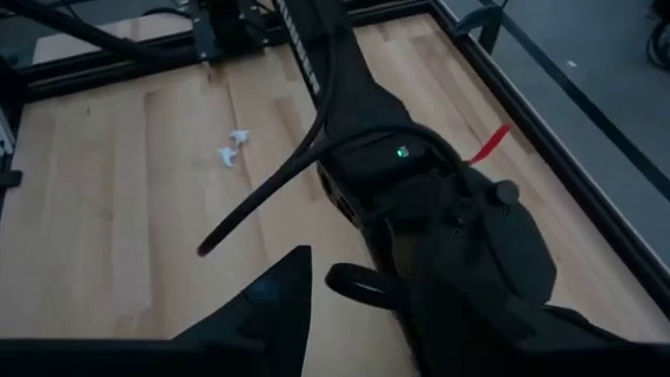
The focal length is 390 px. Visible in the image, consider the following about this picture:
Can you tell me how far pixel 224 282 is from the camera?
438mm

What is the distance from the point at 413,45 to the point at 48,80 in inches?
24.56

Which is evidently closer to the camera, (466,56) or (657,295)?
(657,295)

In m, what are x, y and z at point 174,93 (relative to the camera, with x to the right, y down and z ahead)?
(-0.262, -0.156, 0.622)

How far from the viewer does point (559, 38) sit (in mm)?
2051

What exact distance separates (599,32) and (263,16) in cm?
210.9

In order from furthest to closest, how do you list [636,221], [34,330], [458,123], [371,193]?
[636,221] → [458,123] → [34,330] → [371,193]

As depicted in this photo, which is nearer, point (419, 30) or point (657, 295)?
point (657, 295)

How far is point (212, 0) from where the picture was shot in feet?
1.938

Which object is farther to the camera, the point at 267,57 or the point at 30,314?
the point at 267,57

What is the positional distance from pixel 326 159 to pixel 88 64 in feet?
1.958

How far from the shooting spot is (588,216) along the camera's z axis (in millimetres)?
480

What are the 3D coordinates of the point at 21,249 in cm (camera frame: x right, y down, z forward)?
(-39.3, 7.7, 46.5)

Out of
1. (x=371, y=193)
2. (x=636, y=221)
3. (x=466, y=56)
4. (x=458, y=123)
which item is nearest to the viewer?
(x=371, y=193)

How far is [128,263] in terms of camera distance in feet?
1.485

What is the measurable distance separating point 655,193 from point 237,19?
166.0cm

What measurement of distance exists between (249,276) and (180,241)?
4.04 inches

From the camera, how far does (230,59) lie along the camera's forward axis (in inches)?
26.21

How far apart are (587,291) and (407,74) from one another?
0.396m

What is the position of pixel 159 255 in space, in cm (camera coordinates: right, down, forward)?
(-21.3, 8.1, 45.8)

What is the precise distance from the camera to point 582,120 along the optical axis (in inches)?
67.89

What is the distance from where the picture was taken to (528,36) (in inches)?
81.60

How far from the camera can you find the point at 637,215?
1.454 metres
